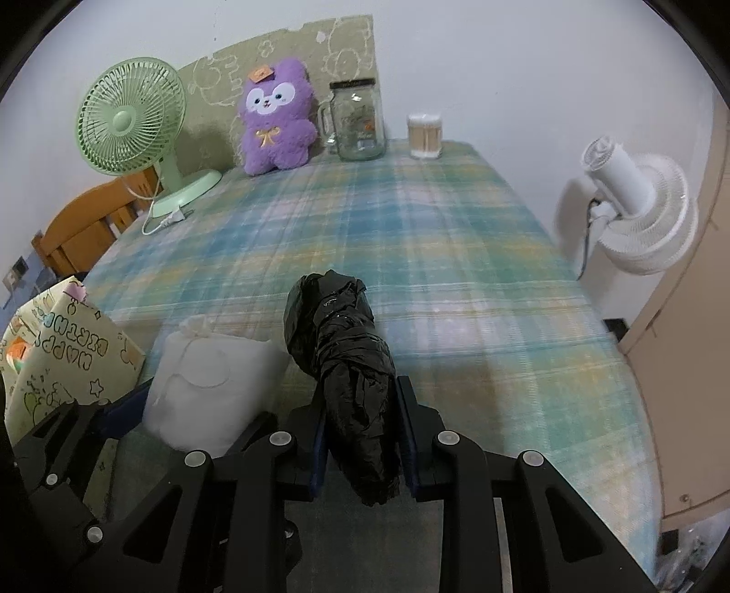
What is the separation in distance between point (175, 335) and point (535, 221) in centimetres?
34.0

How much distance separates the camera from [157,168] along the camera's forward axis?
493mm

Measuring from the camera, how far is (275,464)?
0.217 ft

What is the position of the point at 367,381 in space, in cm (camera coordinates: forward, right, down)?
(9.4, 0.2, 2.3)

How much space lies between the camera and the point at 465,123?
0.436m

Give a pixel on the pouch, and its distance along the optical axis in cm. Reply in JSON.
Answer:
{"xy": [214, 383], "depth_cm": 11.7}

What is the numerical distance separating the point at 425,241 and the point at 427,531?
0.722 ft

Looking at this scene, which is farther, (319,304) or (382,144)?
(382,144)

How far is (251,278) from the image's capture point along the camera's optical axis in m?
0.236

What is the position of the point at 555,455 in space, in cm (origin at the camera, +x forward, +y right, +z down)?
(11.2, 10.4, 7.6)

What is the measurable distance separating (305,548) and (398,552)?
0.045 m

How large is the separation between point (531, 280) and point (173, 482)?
0.246m

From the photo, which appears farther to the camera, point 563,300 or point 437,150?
point 437,150

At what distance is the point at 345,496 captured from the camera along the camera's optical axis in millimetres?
117

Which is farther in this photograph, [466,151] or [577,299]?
[466,151]

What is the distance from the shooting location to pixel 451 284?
20.2 centimetres

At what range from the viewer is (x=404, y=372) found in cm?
16.0

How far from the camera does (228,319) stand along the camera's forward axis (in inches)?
8.09
